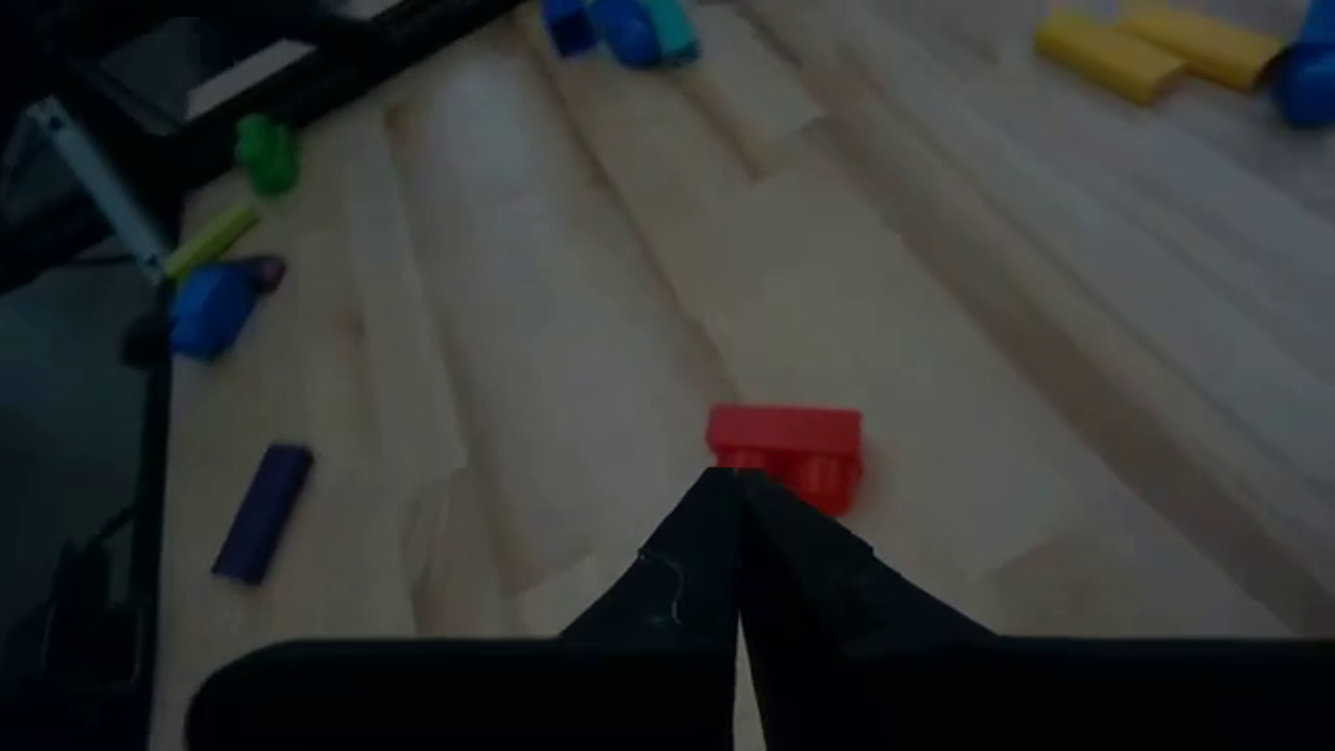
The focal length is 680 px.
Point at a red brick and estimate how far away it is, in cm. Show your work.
Position in the image: (787, 451)
Edges: (717, 454), (862, 464)
Span in the image = sqrt((862 - 717)^2 + (464 - 454)^2) = 145 px
True span: about 5.9 cm
Depth = focal length * true span / span in the image = 680 * 5.9 / 145 = 27.7 cm
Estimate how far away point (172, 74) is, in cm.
72.4
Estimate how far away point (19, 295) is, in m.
0.59
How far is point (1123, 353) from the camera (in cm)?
28.7
